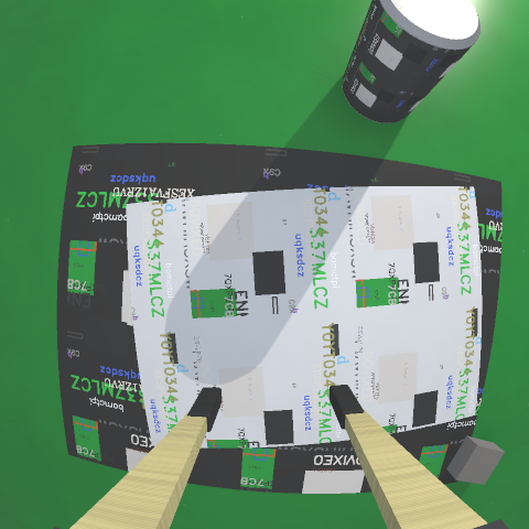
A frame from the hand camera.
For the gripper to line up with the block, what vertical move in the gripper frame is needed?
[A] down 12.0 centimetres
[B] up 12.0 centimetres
A
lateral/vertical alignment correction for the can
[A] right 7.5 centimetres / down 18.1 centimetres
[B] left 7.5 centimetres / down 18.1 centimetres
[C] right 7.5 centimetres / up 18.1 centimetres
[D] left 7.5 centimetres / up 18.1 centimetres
C
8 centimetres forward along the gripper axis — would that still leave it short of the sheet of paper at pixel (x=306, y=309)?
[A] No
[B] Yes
B
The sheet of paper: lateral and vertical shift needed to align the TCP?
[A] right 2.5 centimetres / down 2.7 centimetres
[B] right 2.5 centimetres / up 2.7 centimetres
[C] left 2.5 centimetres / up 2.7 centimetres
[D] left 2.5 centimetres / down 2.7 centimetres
B
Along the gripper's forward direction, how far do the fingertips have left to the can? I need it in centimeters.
0.7 centimetres
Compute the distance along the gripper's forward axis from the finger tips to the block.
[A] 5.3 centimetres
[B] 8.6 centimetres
B
